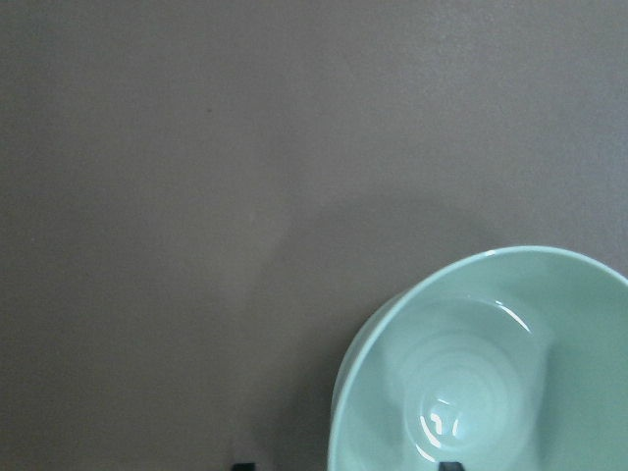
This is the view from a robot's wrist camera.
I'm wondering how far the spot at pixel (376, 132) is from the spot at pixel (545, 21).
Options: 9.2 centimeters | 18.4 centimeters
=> 9.2 centimeters
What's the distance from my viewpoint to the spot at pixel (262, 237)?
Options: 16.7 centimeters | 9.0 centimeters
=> 16.7 centimeters
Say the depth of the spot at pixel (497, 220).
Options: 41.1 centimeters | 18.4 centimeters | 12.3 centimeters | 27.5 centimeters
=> 18.4 centimeters
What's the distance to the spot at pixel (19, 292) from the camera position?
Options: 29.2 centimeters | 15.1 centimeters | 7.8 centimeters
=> 15.1 centimeters
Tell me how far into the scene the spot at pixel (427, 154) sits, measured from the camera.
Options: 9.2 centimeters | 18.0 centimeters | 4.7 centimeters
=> 18.0 centimeters
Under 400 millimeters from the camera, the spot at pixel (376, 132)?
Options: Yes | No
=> Yes
